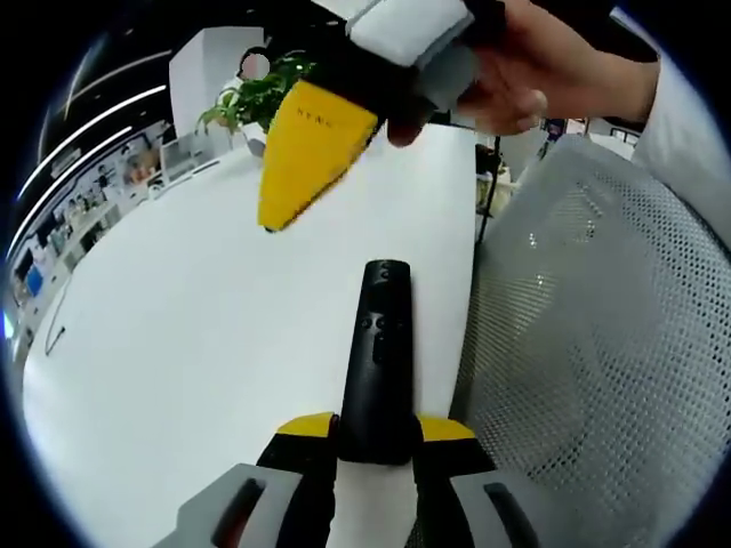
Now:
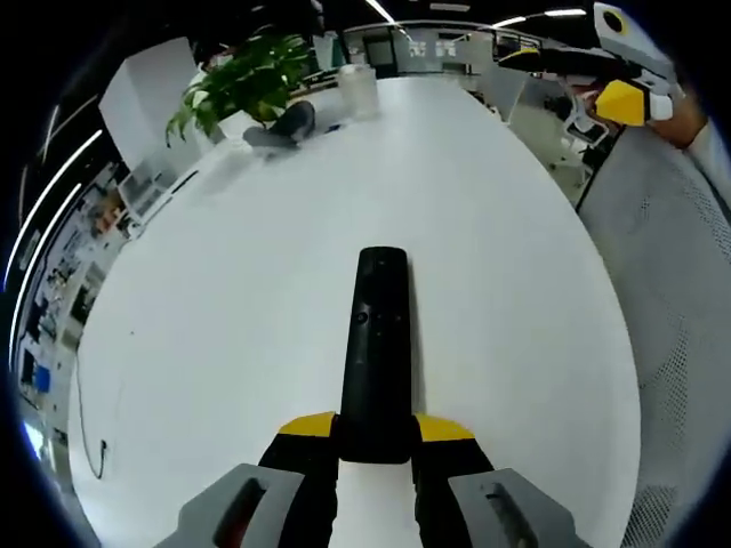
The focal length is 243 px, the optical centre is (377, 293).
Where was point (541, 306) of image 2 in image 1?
[342, 311]
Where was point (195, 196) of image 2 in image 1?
[203, 182]
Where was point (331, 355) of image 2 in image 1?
[193, 298]
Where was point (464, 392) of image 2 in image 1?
[234, 347]
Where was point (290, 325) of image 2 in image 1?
[189, 277]
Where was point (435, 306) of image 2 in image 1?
[261, 287]
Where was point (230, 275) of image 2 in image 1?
[183, 241]
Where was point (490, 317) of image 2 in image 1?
[289, 305]
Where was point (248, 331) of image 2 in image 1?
[170, 275]
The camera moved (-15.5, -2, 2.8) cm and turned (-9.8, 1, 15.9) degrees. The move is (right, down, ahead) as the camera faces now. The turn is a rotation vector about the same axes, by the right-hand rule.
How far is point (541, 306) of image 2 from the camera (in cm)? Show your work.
Same point in image 1: (342, 311)
Lens distortion: too large to triangulate
Estimated depth ≈ 15.5 cm
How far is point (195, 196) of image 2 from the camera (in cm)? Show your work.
Same point in image 1: (203, 182)
Lens distortion: too large to triangulate
Estimated depth ≈ 41.7 cm
